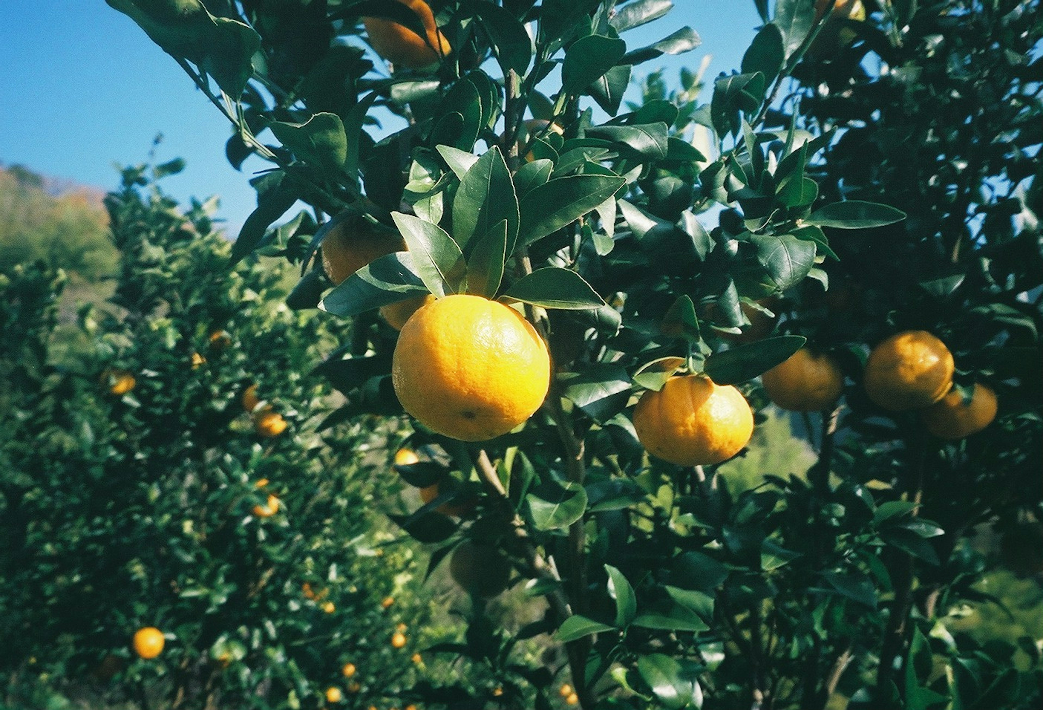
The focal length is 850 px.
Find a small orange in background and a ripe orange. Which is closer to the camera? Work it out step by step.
Small orange in background: pixel (694, 421), depth ≈ 49.5 cm
Ripe orange: pixel (470, 368), depth ≈ 38.9 cm
Depths: 38.9 < 49.5
Answer: ripe orange
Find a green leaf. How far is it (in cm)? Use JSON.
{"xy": [376, 286], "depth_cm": 39.7}
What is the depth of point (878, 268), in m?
0.711
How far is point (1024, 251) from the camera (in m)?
0.668
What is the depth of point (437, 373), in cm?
39.1
